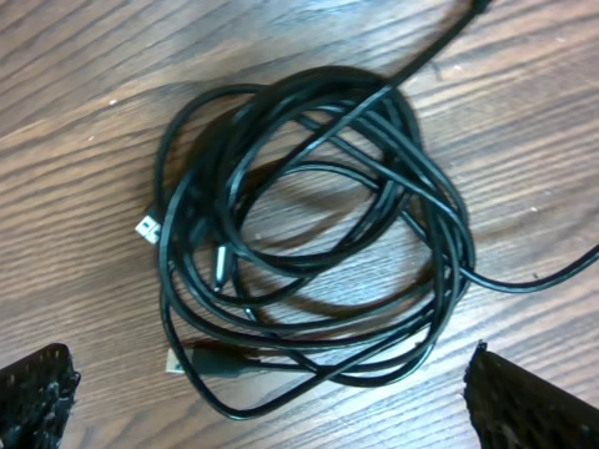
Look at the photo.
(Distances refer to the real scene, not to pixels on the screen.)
The segment joining point (x=363, y=241) and point (x=263, y=140) has a length of 6.3 centimeters.
Point (x=120, y=72) appears at a camera distance of 16.6 centimeters.
From where the picture was taken, point (x=578, y=65) is about 17.3 centimeters away.
Point (x=258, y=142) appears at a camera distance of 15.9 centimeters.
The range from the camera to point (x=11, y=99) is 16.7 centimeters.
The vector from point (x=120, y=72) to point (x=258, y=142) has a length of 6.8 centimeters.
